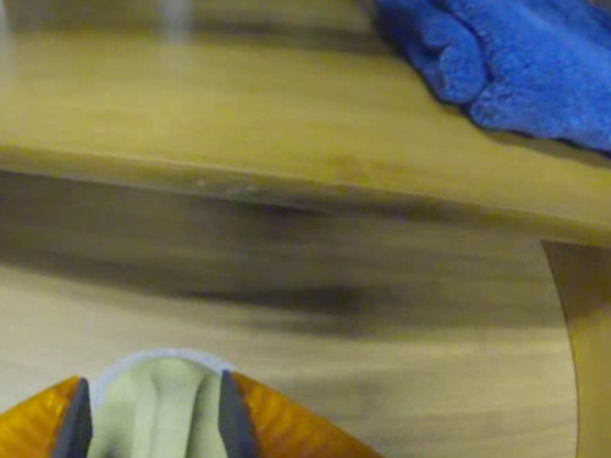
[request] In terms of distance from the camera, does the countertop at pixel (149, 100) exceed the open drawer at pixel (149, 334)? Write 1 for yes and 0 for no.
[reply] 0
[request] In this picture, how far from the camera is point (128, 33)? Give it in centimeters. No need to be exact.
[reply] Close to 19 centimeters.
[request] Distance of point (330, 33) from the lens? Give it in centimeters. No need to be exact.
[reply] Looks like 23 centimeters.
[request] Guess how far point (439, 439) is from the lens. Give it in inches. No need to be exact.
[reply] Estimated at 8 inches.
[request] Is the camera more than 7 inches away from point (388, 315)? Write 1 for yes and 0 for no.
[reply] 1
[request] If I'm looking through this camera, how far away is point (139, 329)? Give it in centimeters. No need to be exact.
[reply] I'd estimate 21 centimeters.
